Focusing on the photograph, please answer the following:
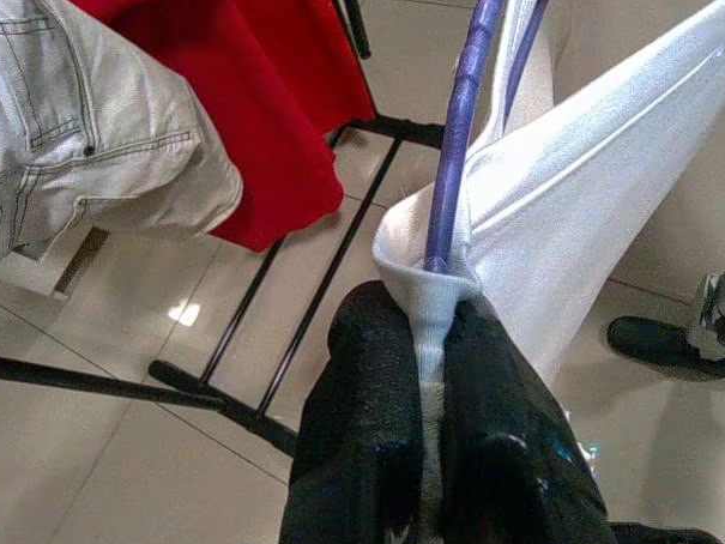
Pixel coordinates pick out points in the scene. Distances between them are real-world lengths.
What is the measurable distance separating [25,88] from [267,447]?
72.1cm

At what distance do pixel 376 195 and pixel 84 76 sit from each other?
685mm

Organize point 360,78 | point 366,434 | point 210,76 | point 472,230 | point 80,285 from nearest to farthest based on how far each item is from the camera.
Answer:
1. point 366,434
2. point 472,230
3. point 210,76
4. point 360,78
5. point 80,285

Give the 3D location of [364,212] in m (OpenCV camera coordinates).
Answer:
(0.005, -0.121, 0.995)

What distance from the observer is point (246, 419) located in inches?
35.91

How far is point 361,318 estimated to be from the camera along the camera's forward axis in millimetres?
73

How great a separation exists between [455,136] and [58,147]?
1.264ft

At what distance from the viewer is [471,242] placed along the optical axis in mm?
87

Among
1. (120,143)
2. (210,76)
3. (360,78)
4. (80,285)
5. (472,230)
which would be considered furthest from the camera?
(80,285)

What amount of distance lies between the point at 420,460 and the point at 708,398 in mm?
861

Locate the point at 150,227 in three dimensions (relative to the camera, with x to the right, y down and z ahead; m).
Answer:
(-0.238, -0.050, 0.549)

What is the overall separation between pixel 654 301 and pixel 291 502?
0.895 meters

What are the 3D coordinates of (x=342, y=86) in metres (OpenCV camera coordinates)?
(-0.031, -0.284, 0.742)

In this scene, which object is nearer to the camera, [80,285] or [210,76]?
[210,76]

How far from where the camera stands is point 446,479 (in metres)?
0.063

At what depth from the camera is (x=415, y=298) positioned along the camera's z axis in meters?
0.071

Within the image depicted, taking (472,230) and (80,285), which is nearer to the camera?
(472,230)

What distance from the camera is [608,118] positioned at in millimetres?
99

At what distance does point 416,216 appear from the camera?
0.080 metres

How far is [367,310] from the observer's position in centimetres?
7.4

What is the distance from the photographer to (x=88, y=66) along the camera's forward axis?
1.194 feet

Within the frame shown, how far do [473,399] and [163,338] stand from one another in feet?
3.608

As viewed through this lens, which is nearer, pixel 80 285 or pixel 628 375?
pixel 628 375
